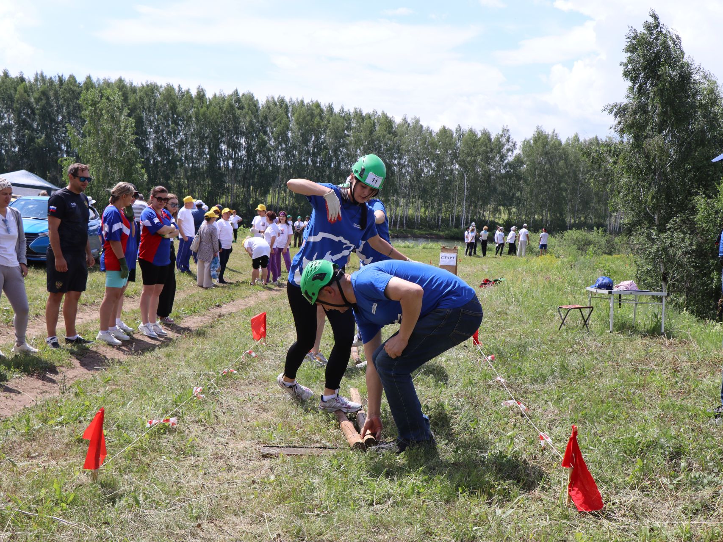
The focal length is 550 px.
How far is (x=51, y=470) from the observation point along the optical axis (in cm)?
331

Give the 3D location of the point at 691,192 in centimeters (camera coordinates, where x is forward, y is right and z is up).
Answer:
(2194, 1327, 314)

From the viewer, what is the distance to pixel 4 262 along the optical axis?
570 cm

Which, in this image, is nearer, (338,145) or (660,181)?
(660,181)

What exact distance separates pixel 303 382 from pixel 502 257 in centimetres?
2380

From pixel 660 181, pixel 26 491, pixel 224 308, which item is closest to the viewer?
pixel 26 491

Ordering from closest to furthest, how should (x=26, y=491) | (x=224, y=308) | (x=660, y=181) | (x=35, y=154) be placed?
(x=26, y=491), (x=224, y=308), (x=660, y=181), (x=35, y=154)

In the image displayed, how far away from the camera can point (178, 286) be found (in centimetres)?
1178

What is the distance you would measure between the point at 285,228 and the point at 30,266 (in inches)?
233

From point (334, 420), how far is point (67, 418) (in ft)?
6.64

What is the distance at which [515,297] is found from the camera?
1042 centimetres

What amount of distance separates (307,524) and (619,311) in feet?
24.1

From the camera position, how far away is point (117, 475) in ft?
10.9

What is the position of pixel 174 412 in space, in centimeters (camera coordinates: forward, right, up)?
(434, -149, -112)

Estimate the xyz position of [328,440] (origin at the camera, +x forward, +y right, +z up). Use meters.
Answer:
(4.01, -0.25, -1.24)

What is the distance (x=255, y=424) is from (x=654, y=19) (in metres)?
25.8

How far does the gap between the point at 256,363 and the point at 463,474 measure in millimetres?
3093

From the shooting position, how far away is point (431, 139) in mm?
56392

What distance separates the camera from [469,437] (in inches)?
160

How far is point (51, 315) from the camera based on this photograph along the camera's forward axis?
6.21 metres

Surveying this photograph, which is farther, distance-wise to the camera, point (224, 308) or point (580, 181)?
point (580, 181)

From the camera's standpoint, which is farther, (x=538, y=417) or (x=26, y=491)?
(x=538, y=417)

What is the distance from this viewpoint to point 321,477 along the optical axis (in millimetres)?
3395
